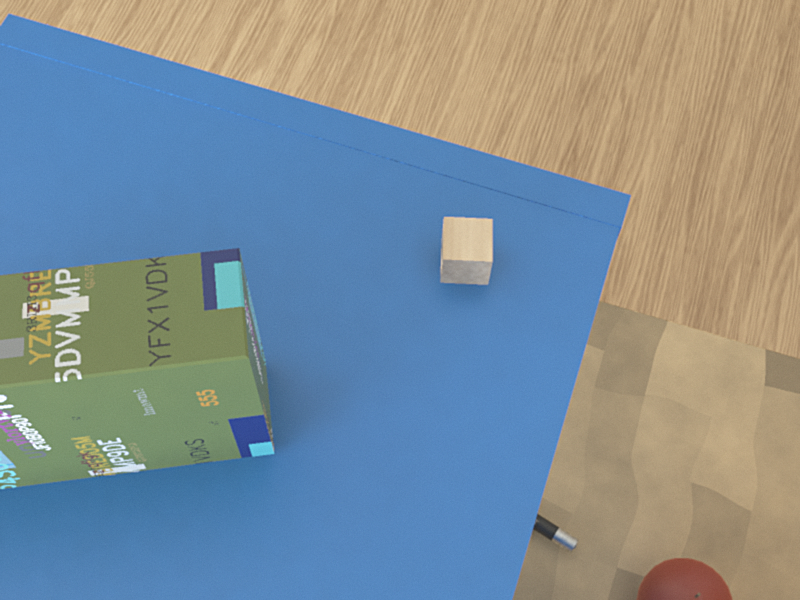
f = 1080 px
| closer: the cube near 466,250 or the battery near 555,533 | cube |
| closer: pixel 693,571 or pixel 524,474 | pixel 524,474 |
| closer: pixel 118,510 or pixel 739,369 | pixel 118,510 |
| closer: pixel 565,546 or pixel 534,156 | pixel 565,546 |
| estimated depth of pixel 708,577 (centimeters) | 90.5 |
